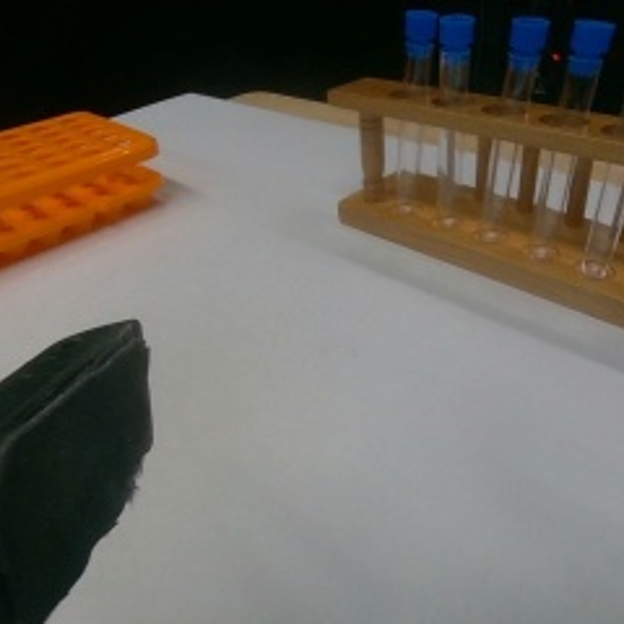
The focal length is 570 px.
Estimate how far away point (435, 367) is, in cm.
25.5
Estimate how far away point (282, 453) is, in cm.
22.0
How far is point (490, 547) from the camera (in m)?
0.183
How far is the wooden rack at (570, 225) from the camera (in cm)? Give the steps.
Actual size: about 8.7 cm
Edges: (559, 299), (588, 117)
Size in pixels = sqrt((588 - 559)^2 + (299 - 117)^2) = 184 px
Depth = focal length * actual size / size in pixels = 570 * 8.7 / 184 = 27.0 cm
